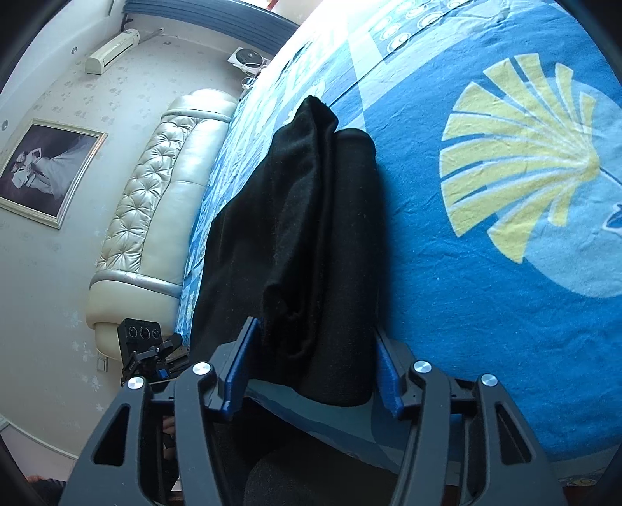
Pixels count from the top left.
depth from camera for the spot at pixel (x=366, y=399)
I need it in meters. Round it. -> 0.09
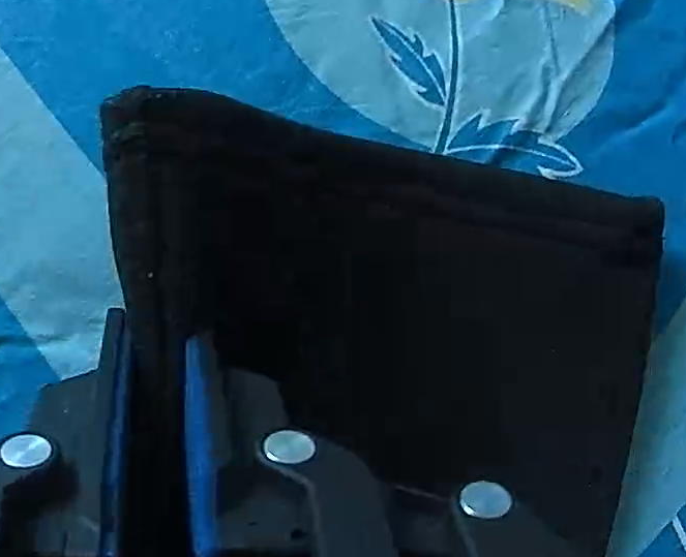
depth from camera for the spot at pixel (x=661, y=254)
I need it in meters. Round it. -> 0.15
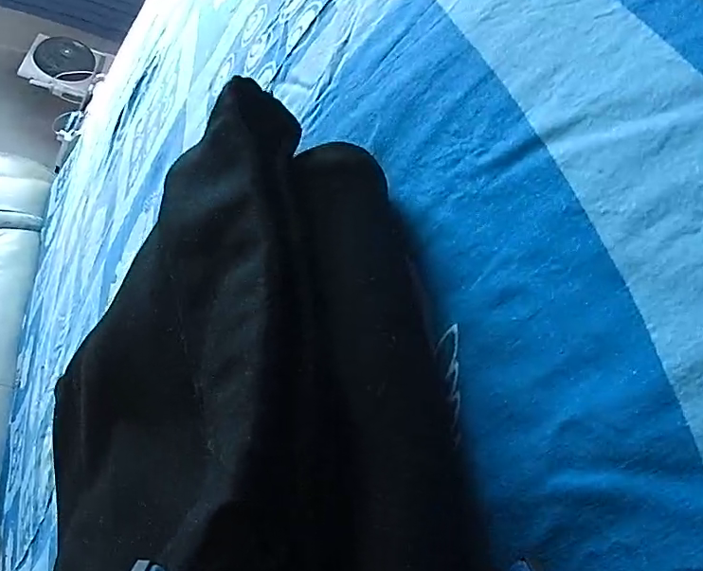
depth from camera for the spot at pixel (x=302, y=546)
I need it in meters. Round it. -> 0.12
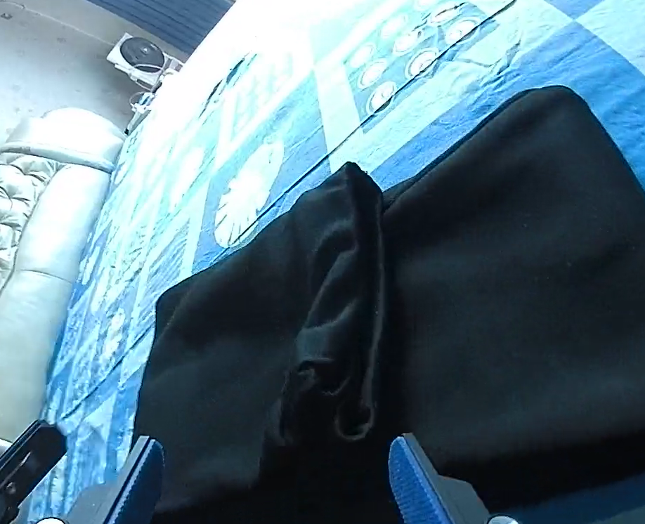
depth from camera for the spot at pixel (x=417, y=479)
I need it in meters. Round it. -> 0.09
